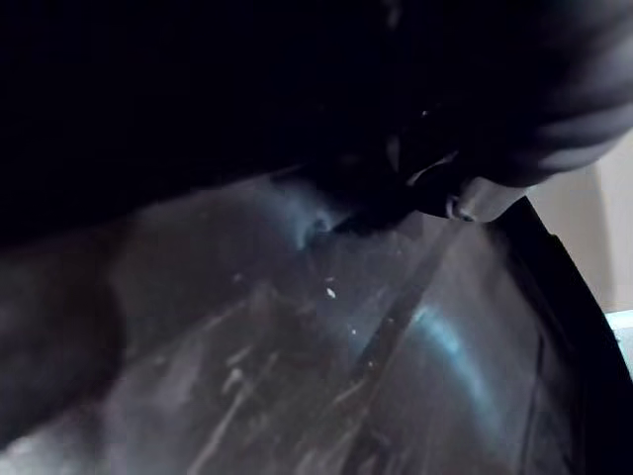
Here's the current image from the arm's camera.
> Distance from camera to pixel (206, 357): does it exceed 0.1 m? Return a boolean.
False
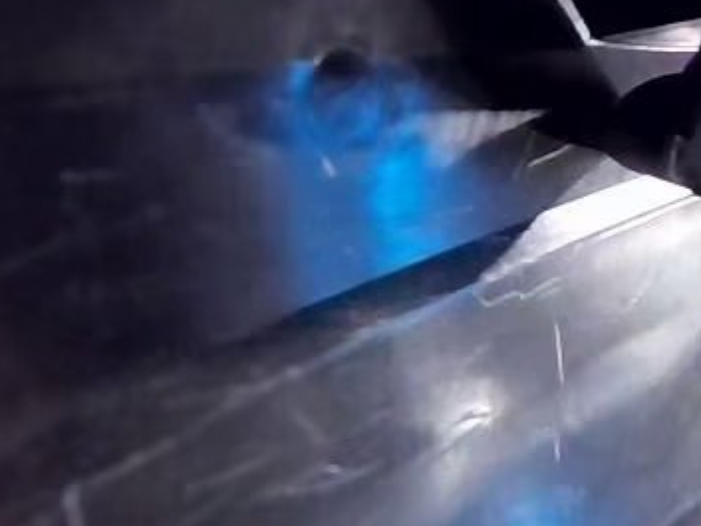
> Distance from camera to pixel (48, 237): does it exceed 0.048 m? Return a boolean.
True
